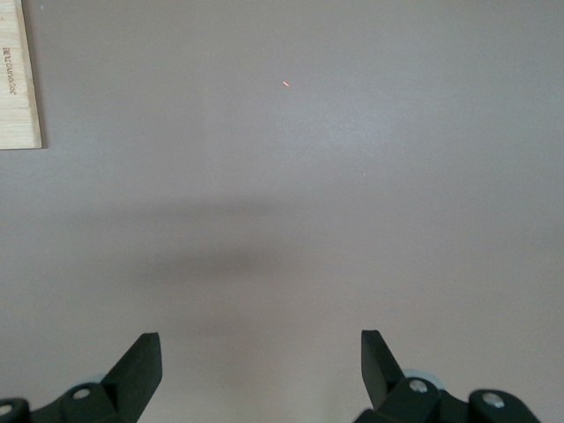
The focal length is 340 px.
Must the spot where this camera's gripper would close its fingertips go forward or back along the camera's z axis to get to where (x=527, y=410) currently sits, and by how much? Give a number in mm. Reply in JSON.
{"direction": "back", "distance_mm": 74}

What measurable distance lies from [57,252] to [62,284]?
5.9 centimetres

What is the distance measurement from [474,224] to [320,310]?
305 millimetres

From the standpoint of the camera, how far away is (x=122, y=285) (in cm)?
60.6

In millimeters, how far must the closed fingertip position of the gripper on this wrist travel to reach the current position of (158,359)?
48

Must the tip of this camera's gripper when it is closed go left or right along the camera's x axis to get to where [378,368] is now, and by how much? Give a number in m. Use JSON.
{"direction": "right", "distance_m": 0.044}

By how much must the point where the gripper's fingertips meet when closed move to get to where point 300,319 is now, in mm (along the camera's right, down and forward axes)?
(41, 132, 449)

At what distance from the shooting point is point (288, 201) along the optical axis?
57.8cm

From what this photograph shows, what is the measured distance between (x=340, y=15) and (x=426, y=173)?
28.7 centimetres

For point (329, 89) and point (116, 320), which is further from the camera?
point (116, 320)

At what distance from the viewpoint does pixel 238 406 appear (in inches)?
25.34

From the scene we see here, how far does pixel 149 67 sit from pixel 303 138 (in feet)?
0.90

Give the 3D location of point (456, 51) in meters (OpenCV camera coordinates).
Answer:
(0.272, -0.255, 0.534)

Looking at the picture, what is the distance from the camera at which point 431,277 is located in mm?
597

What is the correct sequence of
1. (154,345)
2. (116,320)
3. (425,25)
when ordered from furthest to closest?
(116,320), (425,25), (154,345)

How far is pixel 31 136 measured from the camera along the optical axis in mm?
549

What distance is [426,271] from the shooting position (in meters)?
0.59

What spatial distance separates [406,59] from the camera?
537 mm

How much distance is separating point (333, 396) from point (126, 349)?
1.299 feet

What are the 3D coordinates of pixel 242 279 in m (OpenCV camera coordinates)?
(-0.073, 0.118, 0.602)

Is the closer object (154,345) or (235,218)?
(154,345)

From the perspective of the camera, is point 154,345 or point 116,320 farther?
point 116,320

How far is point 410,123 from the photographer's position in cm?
55.4

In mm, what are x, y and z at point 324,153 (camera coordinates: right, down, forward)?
(67, -98, 564)

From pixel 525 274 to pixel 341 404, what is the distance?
1.337 feet

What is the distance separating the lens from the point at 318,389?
636 mm

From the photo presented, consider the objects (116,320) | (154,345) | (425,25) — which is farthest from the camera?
(116,320)
